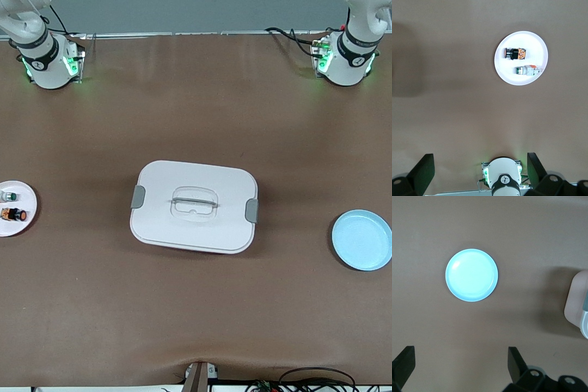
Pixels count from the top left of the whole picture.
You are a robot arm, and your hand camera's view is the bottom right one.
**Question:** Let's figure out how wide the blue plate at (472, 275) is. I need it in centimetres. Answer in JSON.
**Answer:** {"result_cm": 18.7}

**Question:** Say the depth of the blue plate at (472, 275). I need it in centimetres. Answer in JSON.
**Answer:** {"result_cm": 57.5}

